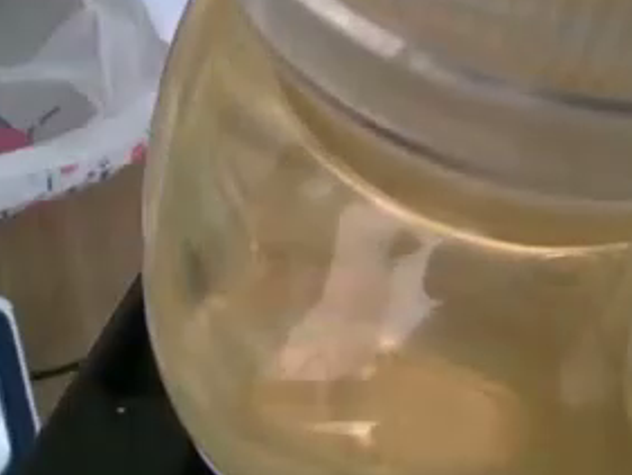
From the camera, how far is the spot at pixel (34, 320)? Give it in mm.

around 418 millimeters

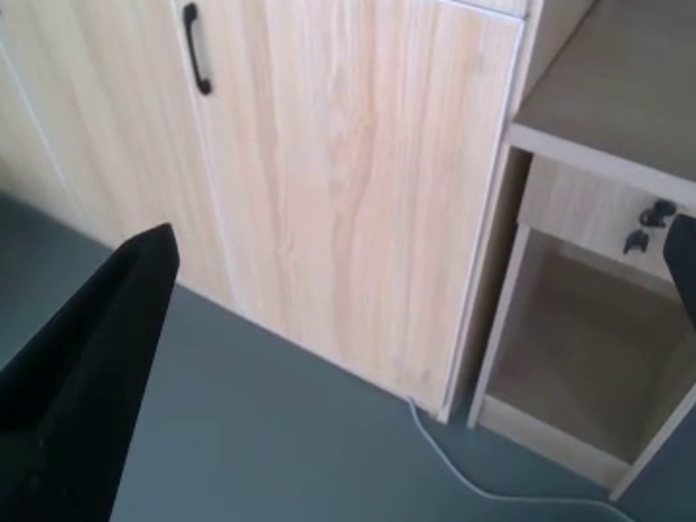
From the camera, how far is the cupboard door at (343, 161)? Give it in mm.

around 790 millimeters

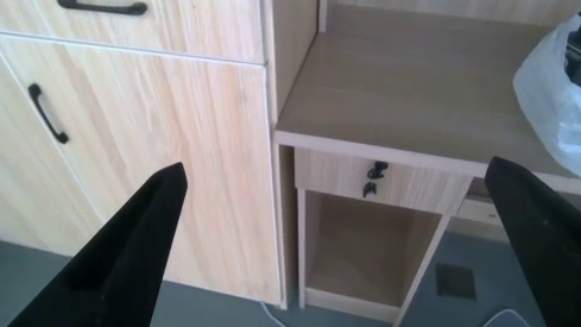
From the camera, how far is the spot at pixel (138, 127)? Give it in mm.

around 656 millimeters

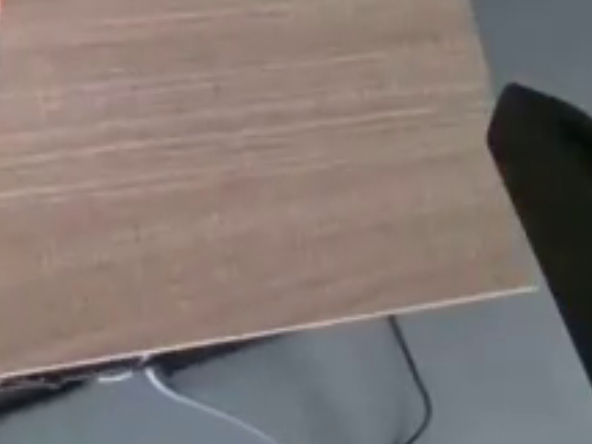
From the camera, how far is the spot at pixel (45, 78)? Give it in mm.

around 327 millimeters

